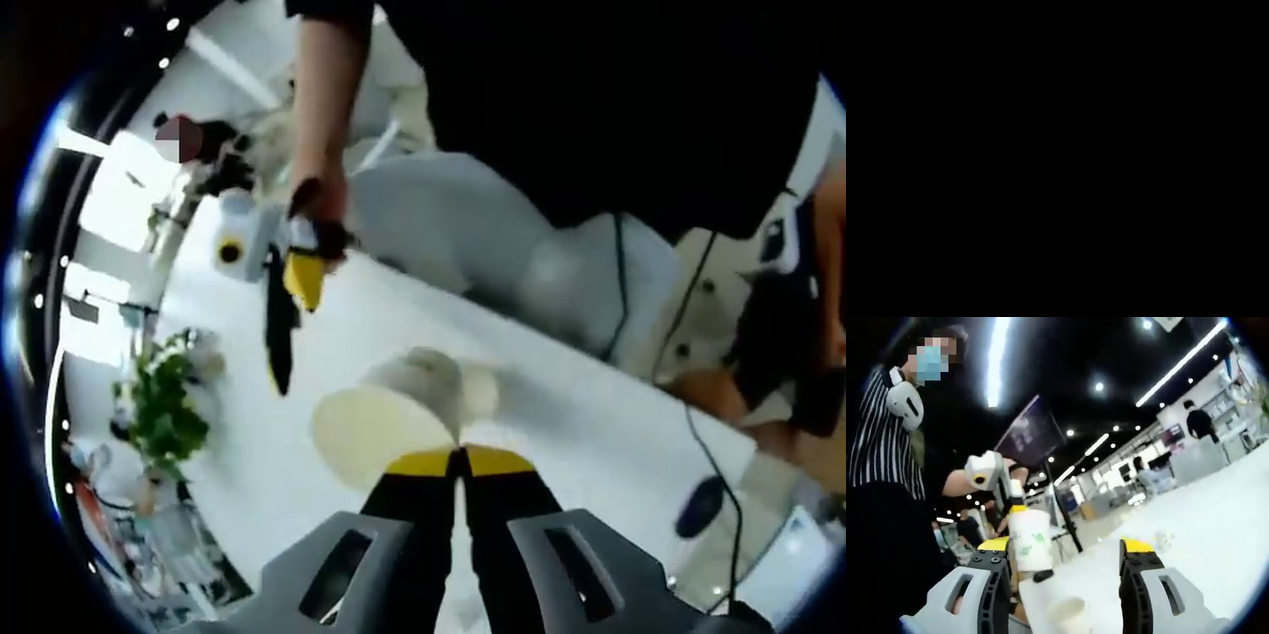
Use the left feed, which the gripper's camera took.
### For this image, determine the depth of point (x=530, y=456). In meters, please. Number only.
0.313

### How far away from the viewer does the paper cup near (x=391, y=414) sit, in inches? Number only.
4.4

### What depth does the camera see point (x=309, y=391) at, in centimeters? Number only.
48.6

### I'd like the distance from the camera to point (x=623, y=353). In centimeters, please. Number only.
28.2

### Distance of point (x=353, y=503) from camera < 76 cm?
yes

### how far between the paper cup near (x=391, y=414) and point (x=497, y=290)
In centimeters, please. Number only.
29.5

